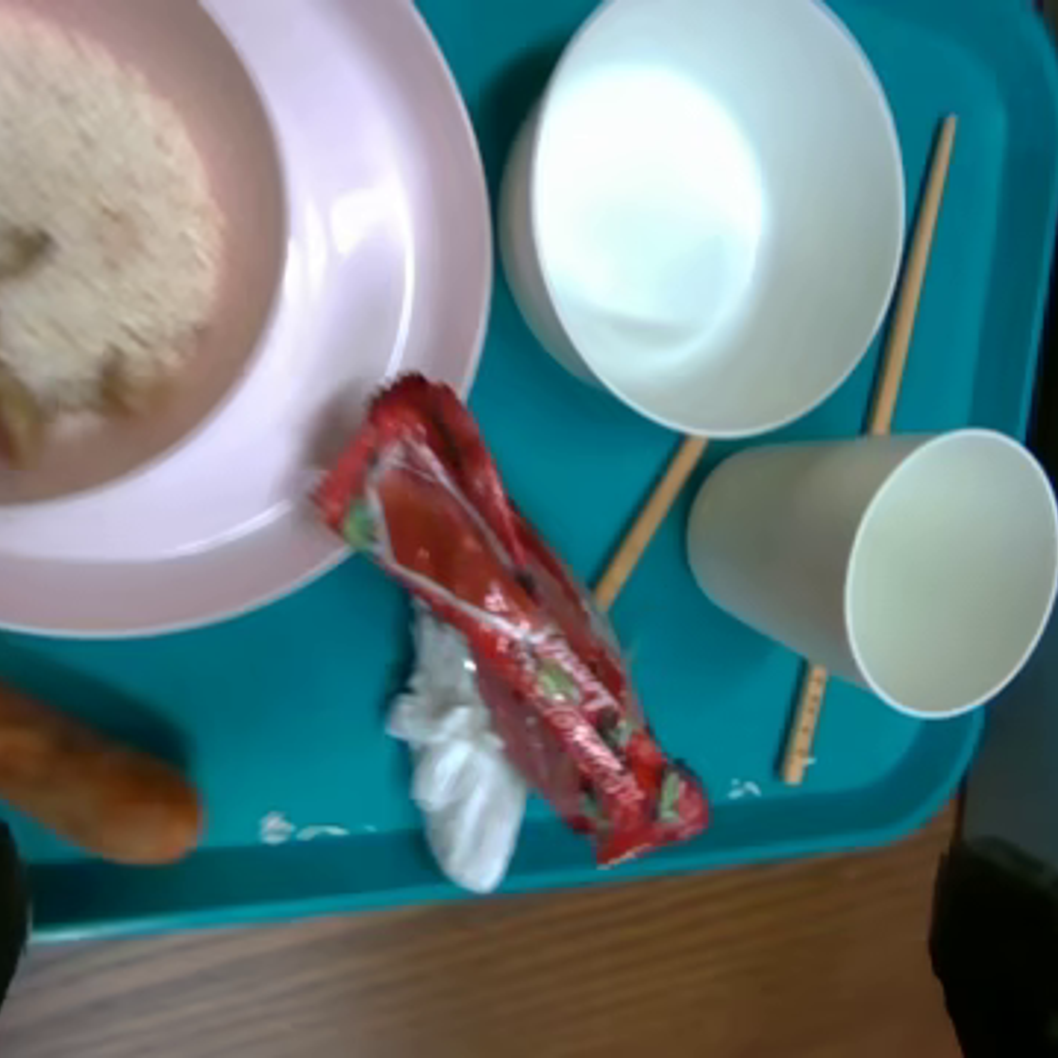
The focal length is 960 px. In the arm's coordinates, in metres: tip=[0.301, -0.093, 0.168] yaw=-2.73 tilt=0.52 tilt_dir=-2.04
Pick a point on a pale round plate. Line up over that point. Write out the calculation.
Pale round plate: pixel (180, 548)
Spot straight below the gripper: (222, 583)
Error right in the image ≈ -0.008 m
Error up in the image ≈ 0.008 m
Image right, in the arm's axes = (cos(yaw), sin(yaw)) = (cos(-2.73), sin(-2.73)) = (-0.916, -0.400)
Image up, in the arm's axes = (-sin(yaw), cos(yaw)) = (0.400, -0.916)
Move = error right * image right + error up * image up = -0.008 * (-0.916, -0.400) + 0.008 * (0.400, -0.916) = (0.011, -0.004) m
Goal = tip + move = (0.301, -0.093) + (0.011, -0.004) = (0.312, -0.097) m
Length of the move = sqrt(0.011^2 + (-0.004)^2) = 0.012 m
Lined up before the move (within 0.02 m)? 0.012 < 0.02, so yes
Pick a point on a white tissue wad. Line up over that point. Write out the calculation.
White tissue wad: pixel (468, 789)
Spot straight below the gripper: (222, 583)
Error right in the image ≈ 0.063 m
Error up in the image ≈ -0.060 m
Image right, in the arm's axes = (cos(yaw), sin(yaw)) = (cos(-2.73), sin(-2.73)) = (-0.916, -0.400)
Image up, in the arm's axes = (-sin(yaw), cos(yaw)) = (0.400, -0.916)
Move = error right * image right + error up * image up = 0.063 * (-0.916, -0.400) + (-0.060) * (0.400, -0.916) = (-0.082, 0.030) m
Goal = tip + move = (0.301, -0.093) + (-0.082, 0.030) = (0.219, -0.063) m
Length of the move = sqrt((-0.082)^2 + 0.030^2) = 0.087 m
Lined up before the move (within 0.02 m)? 0.087 >= 0.02, so no
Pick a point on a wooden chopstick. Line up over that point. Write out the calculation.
Wooden chopstick: pixel (809, 703)
Spot straight below the gripper: (222, 583)
Error right in the image ≈ 0.204 m
Error up in the image ≈ -0.060 m
Image right, in the arm's axes = (cos(yaw), sin(yaw)) = (cos(-2.73), sin(-2.73)) = (-0.916, -0.400)
Image up, in the arm's axes = (-sin(yaw), cos(yaw)) = (0.400, -0.916)
Move = error right * image right + error up * image up = 0.204 * (-0.916, -0.400) + (-0.060) * (0.400, -0.916) = (-0.211, -0.027) m
Goal = tip + move = (0.301, -0.093) + (-0.211, -0.027) = (0.090, -0.120) m
Length of the move = sqrt((-0.211)^2 + (-0.027)^2) = 0.213 m
Lined up before the move (within 0.02 m)? 0.213 >= 0.02, so no
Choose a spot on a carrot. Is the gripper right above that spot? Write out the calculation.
Carrot: pixel (104, 794)
Spot straight below the gripper: (222, 583)
Error right in the image ≈ -0.030 m
Error up in the image ≈ -0.048 m
Image right, in the arm's axes = (cos(yaw), sin(yaw)) = (cos(-2.73), sin(-2.73)) = (-0.916, -0.400)
Image up, in the arm's axes = (-sin(yaw), cos(yaw)) = (0.400, -0.916)
Move = error right * image right + error up * image up = -0.030 * (-0.916, -0.400) + (-0.048) * (0.400, -0.916) = (0.008, 0.056) m
Goal = tip + move = (0.301, -0.093) + (0.008, 0.056) = (0.309, -0.037) m
Length of the move = sqrt(0.008^2 + 0.056^2) = 0.057 m
Lined up (within 0.02 m)? 0.057 >= 0.02, so no
